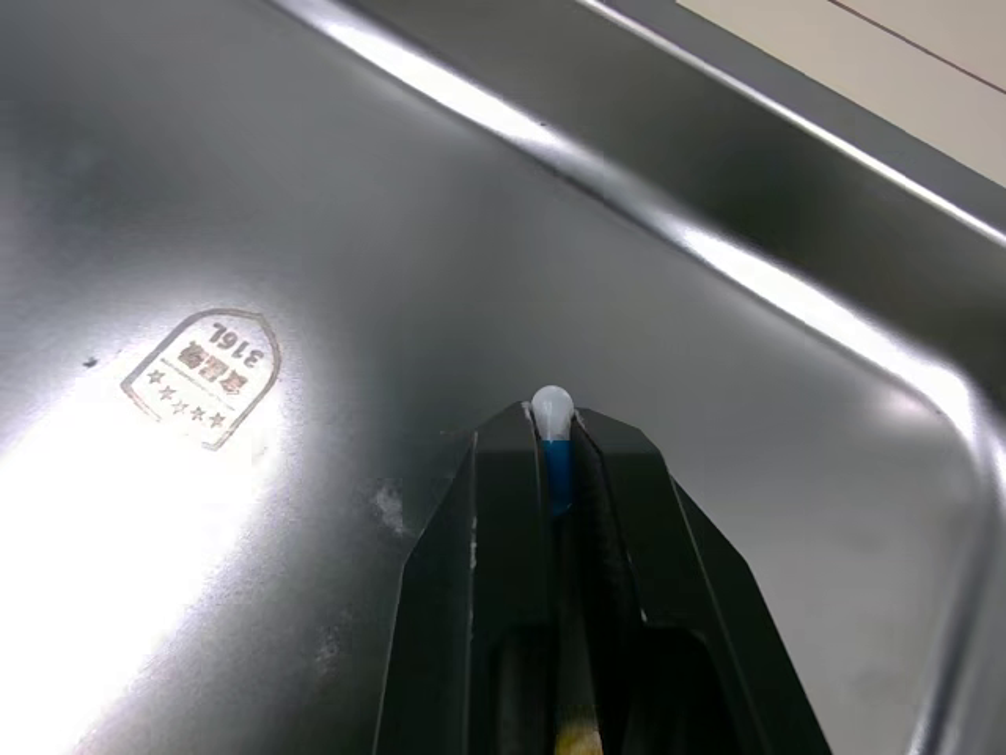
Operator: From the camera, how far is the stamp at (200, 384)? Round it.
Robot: 4 in
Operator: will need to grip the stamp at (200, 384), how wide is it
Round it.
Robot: 1 in
